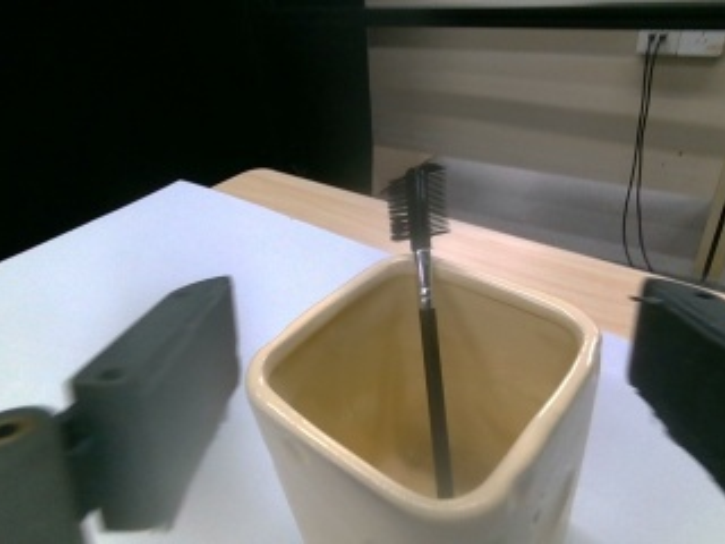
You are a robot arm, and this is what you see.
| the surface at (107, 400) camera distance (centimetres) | 6 |
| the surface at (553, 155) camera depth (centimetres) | 136 |
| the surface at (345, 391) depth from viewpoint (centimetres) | 18 |
